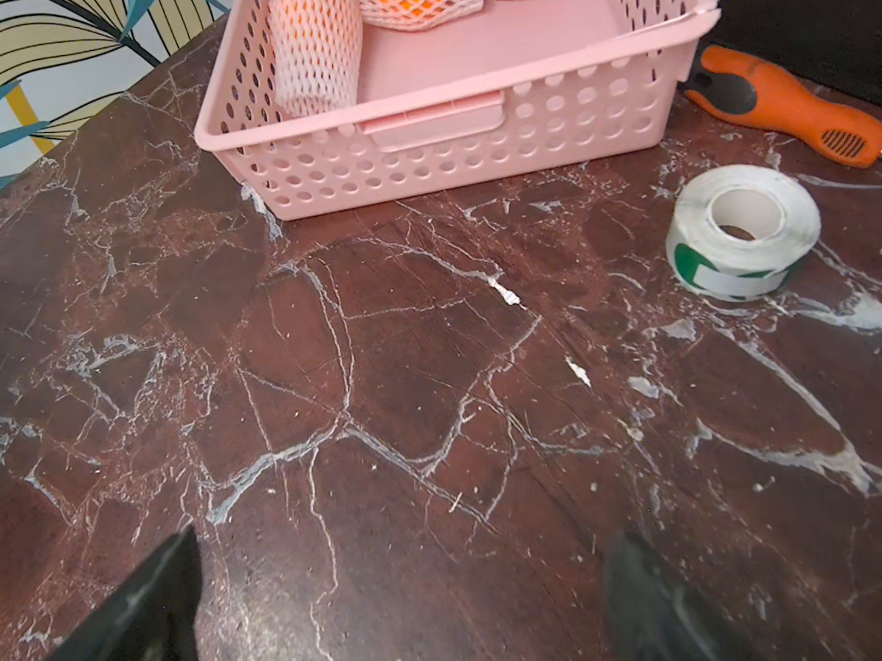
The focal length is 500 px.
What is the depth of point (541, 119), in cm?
25.4
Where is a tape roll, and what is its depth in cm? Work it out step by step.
Pixel: (752, 199)
Opposite edges: (726, 300), (761, 167)
Size in the image = √((761 − 726)² + (300 − 167)²) = 138 px
True size ≈ 5.9 cm
Depth = focal length × true size ÷ size in the image = 500 × 5.9 ÷ 138 = 21.4 cm
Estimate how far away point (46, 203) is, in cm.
42.4
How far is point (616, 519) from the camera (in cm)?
20.1
